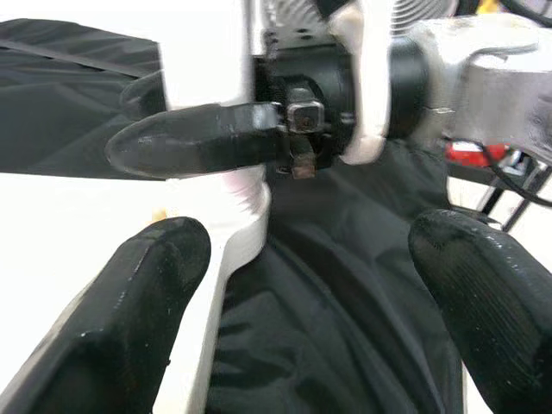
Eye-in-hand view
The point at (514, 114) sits fifteen centimetres from the camera.
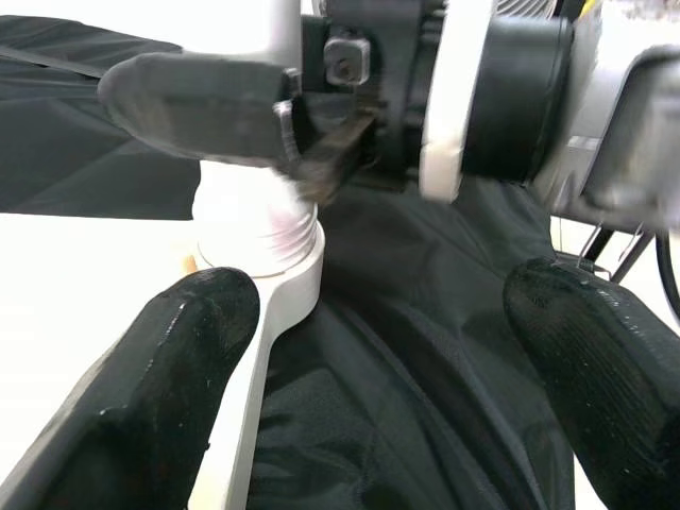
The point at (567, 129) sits nine centimetres from the camera.
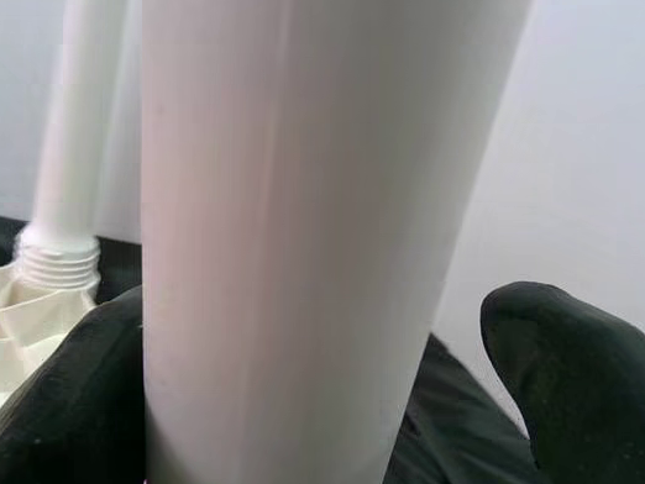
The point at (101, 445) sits six centimetres from the camera.
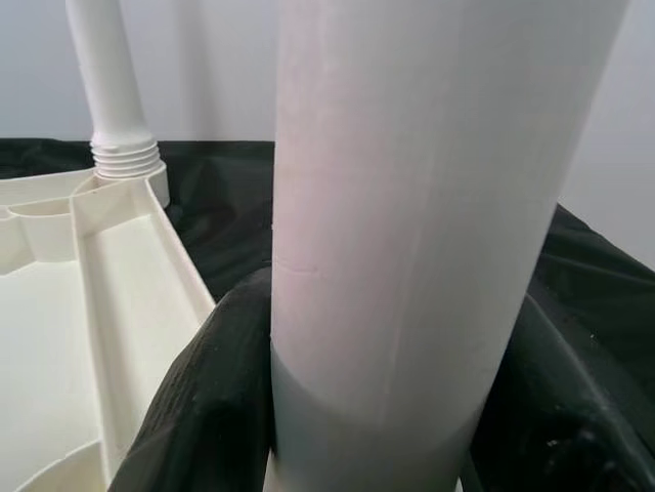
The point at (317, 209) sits five centimetres from the camera.
